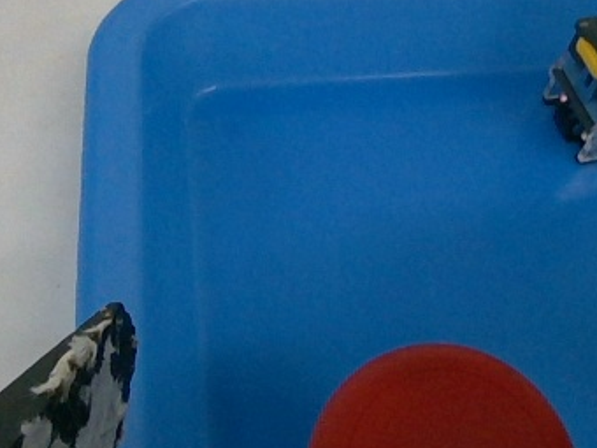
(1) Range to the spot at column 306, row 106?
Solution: 22cm
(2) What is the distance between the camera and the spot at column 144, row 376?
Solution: 15cm
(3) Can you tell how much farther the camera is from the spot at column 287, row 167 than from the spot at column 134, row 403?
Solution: 7cm
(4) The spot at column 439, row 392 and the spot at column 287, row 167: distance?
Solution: 12cm
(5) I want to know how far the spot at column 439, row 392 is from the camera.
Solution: 10cm
